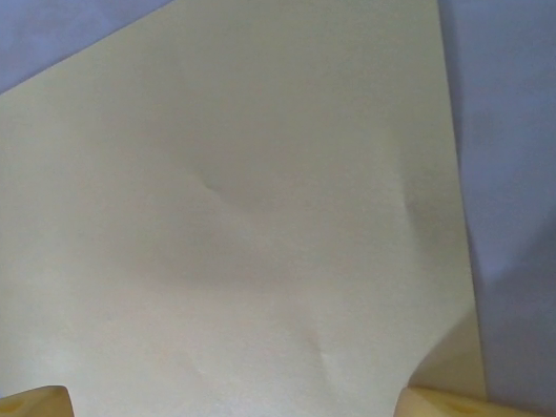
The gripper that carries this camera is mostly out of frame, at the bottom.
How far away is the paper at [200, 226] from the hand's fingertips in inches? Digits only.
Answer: 1.8
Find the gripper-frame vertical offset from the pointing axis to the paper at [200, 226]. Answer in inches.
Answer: up by 1.3
